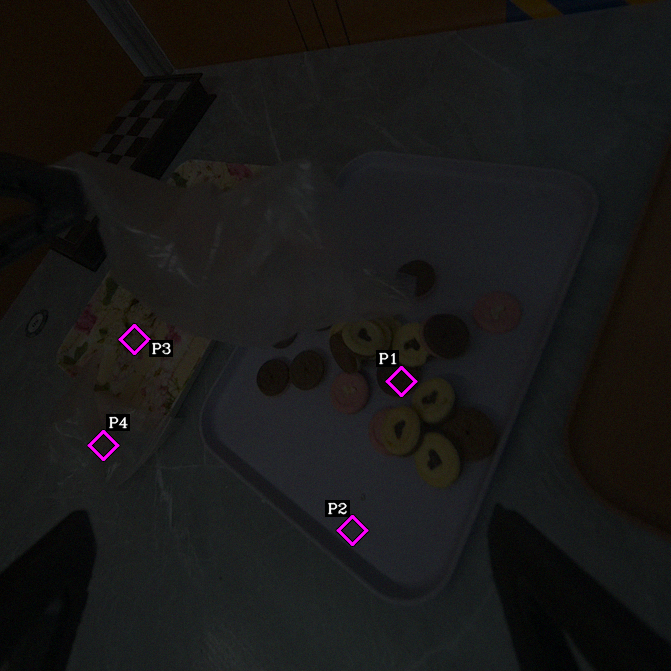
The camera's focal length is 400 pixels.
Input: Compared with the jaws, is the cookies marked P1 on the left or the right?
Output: right
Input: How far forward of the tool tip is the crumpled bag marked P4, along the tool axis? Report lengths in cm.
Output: 18.7
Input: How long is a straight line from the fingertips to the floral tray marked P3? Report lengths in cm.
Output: 40.2
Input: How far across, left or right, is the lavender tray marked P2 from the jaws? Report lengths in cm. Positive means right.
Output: +3.9
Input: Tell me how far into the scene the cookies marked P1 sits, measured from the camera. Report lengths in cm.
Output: 29.4
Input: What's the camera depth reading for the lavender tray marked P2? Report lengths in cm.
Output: 27.2
